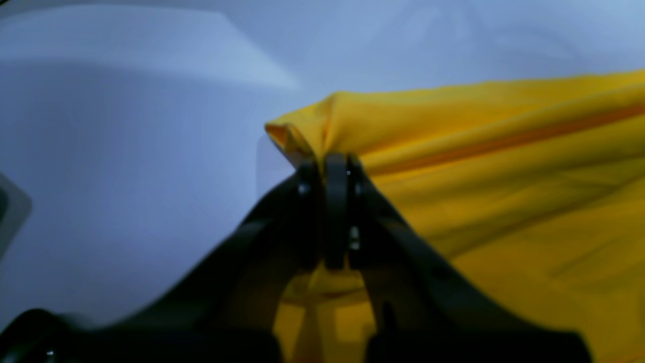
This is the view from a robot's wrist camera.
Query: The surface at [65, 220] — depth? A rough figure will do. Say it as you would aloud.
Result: Eighteen centimetres
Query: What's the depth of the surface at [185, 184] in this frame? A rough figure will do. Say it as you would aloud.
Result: Eighteen centimetres
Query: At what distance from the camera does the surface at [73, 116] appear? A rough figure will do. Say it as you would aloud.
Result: Twenty centimetres
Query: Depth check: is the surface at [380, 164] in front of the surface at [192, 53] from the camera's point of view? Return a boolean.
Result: True
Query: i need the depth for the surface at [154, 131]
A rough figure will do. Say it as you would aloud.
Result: Nineteen centimetres
